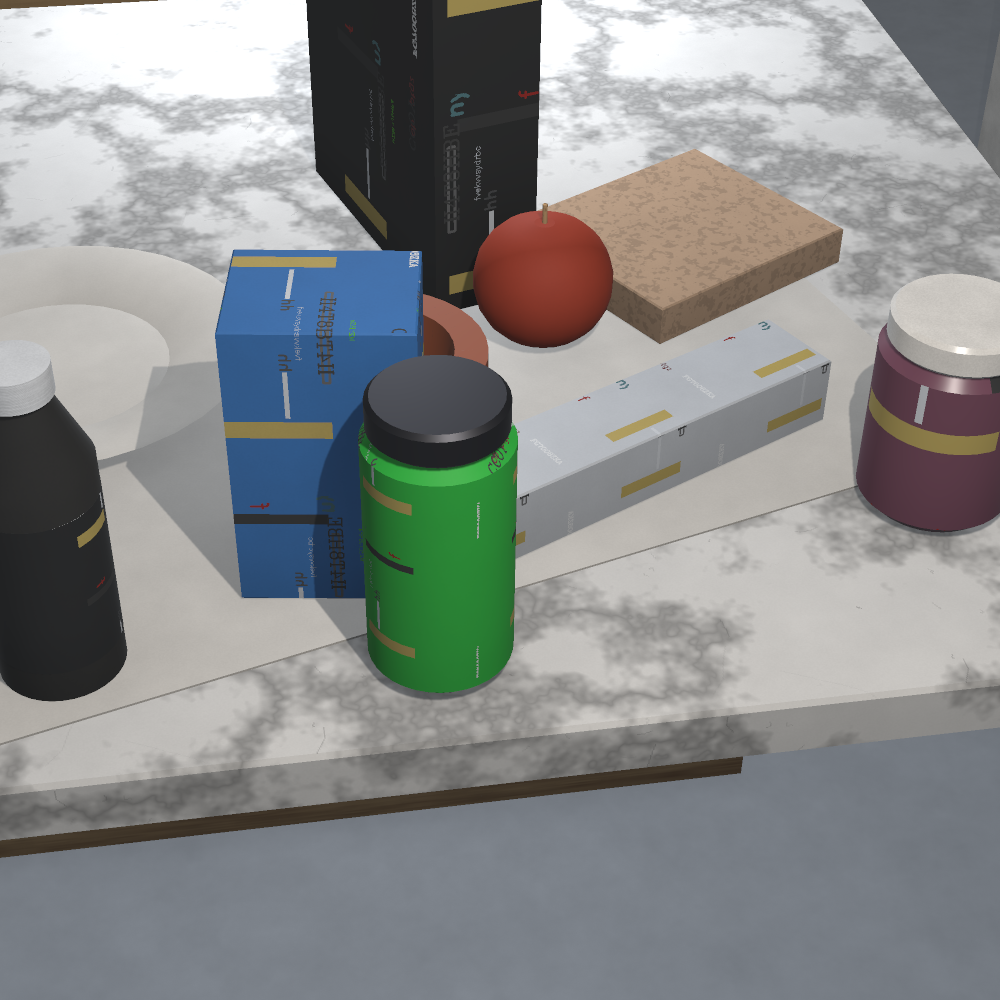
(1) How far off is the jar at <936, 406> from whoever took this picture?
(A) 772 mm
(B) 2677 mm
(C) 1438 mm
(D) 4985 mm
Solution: A
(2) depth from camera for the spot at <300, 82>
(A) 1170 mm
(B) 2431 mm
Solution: A
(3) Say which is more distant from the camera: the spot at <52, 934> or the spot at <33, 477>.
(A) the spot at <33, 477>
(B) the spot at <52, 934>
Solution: B
